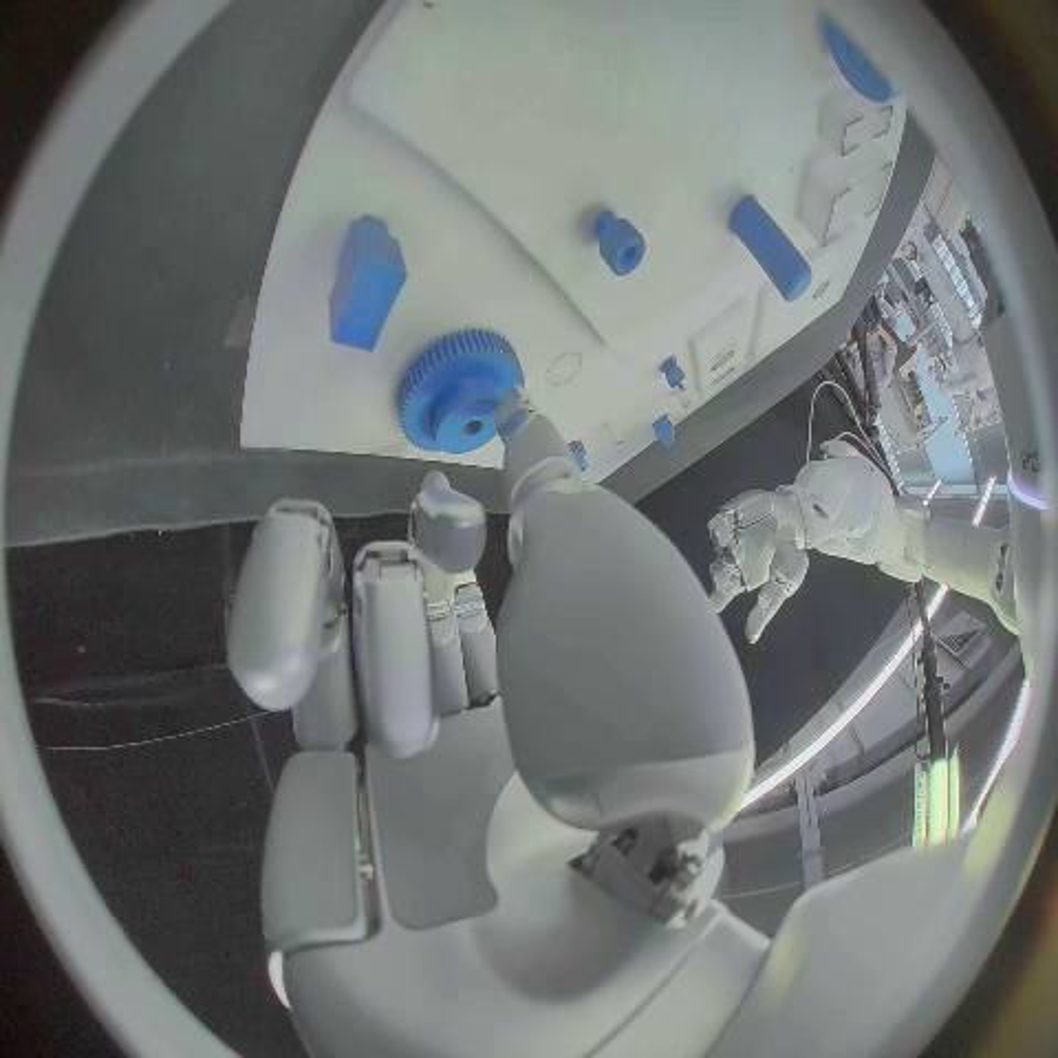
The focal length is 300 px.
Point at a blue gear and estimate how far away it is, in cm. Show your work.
Location: (450, 397)
Edge pixels: (426, 448), (489, 332)
Size in the image = sqrt((489 - 426)**2 + (448 - 332)**2) = 132 px
Actual size ~ 5.3 cm
Depth = focal length * actual size / size in the image = 300 * 5.3 / 132 = 12.0 cm
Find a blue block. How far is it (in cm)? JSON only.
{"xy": [373, 274], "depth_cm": 5.3}
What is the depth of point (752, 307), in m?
0.166
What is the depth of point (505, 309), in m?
0.112
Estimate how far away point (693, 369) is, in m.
0.223
